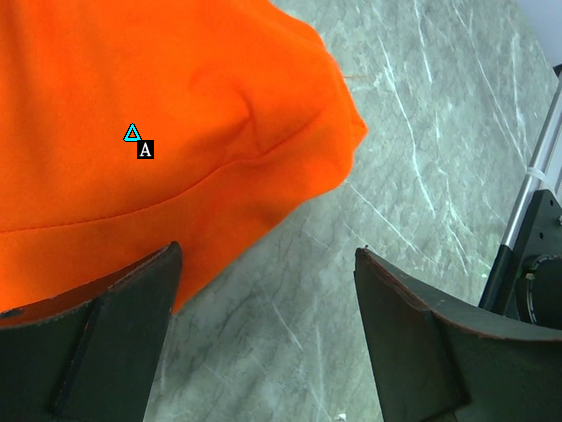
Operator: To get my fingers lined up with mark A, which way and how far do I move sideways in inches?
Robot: Left by 2 inches.
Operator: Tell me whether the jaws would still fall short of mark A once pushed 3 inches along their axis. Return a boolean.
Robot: False
